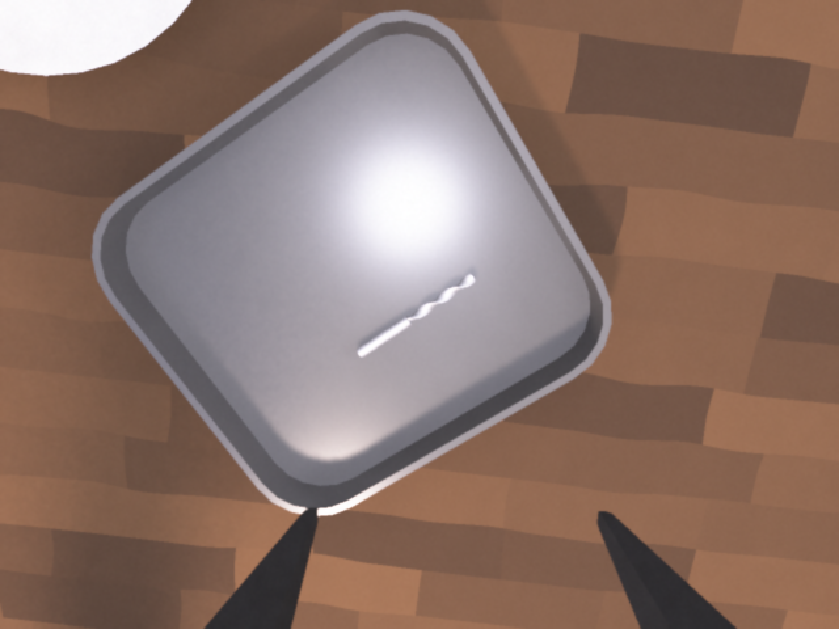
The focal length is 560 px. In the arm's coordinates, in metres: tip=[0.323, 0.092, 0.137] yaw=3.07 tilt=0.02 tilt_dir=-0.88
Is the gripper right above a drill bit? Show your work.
Drill bit: pixel (408, 320)
Going straight down, the gripper lands at: (440, 316)
Error right in the picture ~ -0.019 m
Error up in the picture ~ -0.001 m
Picture right, in the arm's axes = (cos(yaw), sin(yaw)) = (cos(3.07), sin(3.07)) = (-0.997, 0.072)
Picture up, in the arm's axes = (-sin(yaw), cos(yaw)) = (-0.072, -0.997)
Move = error right * picture right + error up * picture up = -0.019 * (-0.997, 0.072) + (-0.001) * (-0.072, -0.997) = (0.019, 0.000) m
Goal = tip + move = (0.323, 0.092) + (0.019, 0.000) = (0.342, 0.092) m
Distance to move = sqrt(0.019**2 + 0.000**2) = 0.019 m
Lined up (within 0.02 m)? 0.019 < 0.02, so yes
